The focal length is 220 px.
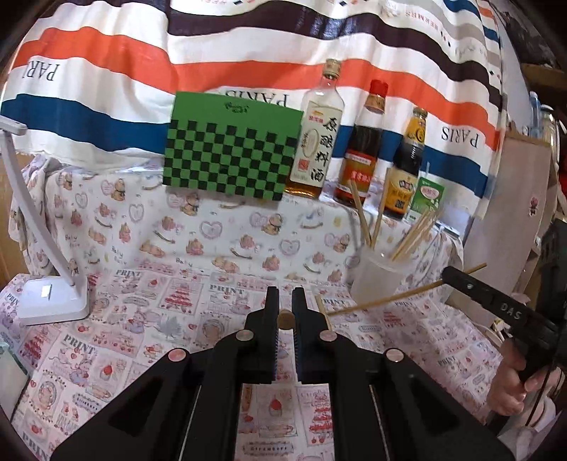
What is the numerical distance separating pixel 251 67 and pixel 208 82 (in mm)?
78

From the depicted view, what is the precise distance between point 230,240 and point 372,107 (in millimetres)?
341

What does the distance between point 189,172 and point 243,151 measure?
3.04 inches

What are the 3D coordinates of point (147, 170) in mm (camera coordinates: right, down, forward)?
(-220, -108, 296)

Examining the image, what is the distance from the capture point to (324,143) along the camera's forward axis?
32.5 cm

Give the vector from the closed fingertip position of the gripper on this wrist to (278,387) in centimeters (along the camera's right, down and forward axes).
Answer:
(-0.4, 12.1, 5.6)

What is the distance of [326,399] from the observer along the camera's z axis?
179 millimetres

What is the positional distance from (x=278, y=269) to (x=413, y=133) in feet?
1.225

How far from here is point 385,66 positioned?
1.022 feet

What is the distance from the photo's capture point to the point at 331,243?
375 millimetres

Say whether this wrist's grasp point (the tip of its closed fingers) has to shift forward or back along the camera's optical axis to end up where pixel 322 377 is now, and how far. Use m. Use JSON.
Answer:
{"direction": "back", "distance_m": 0.068}

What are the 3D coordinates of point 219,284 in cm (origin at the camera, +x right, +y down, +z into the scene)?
(-9.8, 7.5, 32.9)

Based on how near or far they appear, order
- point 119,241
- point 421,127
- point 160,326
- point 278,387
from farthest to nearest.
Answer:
point 421,127, point 119,241, point 160,326, point 278,387

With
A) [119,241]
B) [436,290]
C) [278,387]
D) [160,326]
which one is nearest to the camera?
[278,387]

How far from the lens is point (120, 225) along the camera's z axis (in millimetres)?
290

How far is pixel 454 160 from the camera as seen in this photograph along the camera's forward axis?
0.360 meters

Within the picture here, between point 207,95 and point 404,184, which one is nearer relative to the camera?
point 207,95

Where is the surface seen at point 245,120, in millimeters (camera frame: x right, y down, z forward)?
(-46, -147, 244)

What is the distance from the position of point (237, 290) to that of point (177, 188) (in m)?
0.180

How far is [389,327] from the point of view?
31.1 centimetres

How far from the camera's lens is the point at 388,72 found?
314 mm

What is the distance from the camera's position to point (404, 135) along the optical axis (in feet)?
1.162

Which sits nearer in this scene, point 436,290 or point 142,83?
point 142,83

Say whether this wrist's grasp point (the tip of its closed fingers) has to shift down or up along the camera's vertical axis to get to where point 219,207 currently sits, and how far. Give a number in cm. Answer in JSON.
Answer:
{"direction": "up", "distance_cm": 7.8}

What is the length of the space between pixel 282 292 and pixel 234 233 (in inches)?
4.87

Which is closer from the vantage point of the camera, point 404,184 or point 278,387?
point 278,387

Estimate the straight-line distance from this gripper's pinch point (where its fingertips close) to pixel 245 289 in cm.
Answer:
21.6
